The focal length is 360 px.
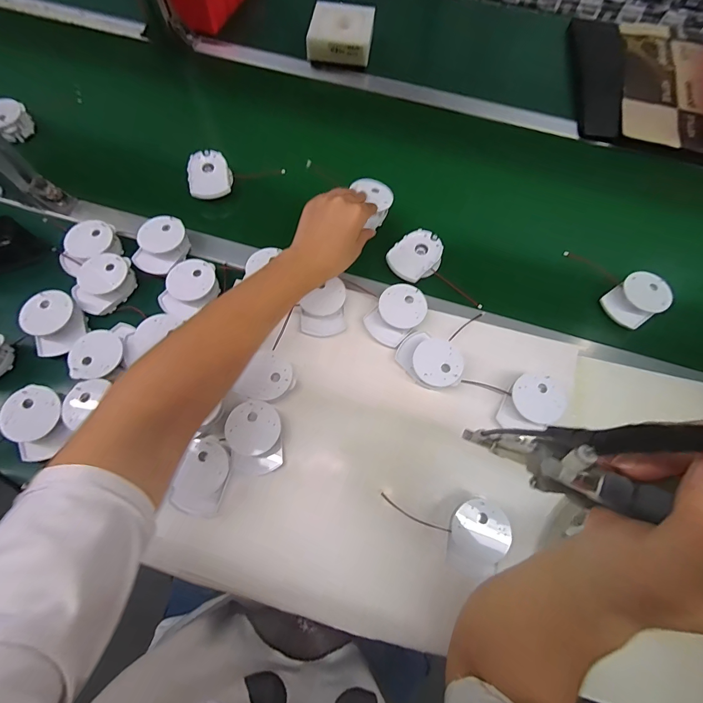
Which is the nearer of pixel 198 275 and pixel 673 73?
pixel 198 275

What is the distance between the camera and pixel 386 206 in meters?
0.509

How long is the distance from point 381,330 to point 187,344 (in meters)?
0.259

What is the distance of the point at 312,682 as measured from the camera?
35.3 cm

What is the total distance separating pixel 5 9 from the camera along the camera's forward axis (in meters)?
0.721

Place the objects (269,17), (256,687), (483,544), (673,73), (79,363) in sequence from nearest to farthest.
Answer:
(256,687)
(483,544)
(79,363)
(673,73)
(269,17)

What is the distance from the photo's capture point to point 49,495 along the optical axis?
21.4 cm

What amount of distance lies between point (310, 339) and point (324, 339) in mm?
20

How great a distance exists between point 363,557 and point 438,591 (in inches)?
3.47

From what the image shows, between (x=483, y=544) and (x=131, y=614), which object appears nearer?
(x=483, y=544)

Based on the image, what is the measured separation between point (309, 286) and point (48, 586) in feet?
1.030

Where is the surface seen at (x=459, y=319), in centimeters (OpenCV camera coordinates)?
(15.3, -4.6, 50.3)

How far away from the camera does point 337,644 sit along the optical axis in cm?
40.2

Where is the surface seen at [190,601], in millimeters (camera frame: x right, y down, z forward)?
(-249, 385, 549)

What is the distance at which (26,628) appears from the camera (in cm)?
17.2

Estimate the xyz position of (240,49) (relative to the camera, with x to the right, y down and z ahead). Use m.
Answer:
(-0.233, -0.632, 0.745)

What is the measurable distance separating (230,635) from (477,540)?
0.911 ft

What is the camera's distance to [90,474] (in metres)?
0.227

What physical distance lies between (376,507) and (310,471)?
93mm

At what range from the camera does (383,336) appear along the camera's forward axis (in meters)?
0.486

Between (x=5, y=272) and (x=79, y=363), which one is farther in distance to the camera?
(x=5, y=272)

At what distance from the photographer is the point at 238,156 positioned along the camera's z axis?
0.974 metres

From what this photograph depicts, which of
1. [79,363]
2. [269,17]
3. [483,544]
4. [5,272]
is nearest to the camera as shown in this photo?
[483,544]
